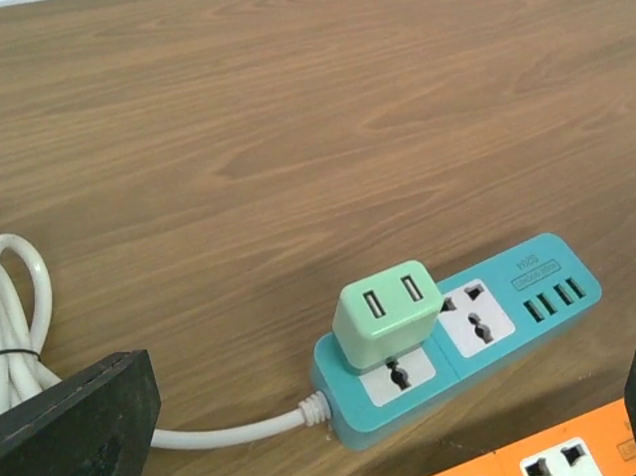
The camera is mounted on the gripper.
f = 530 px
(1) How far away does the teal power strip at x=520, y=296 sit from the point where this was shot?
Solution: 27.7 centimetres
(2) How far left or right should I steer the arm to line up with the plug at x=384, y=316?
Solution: left: 0.2 centimetres
(3) Relative to my gripper, is the teal power strip at x=520, y=296 on the left or the right?
Solution: right
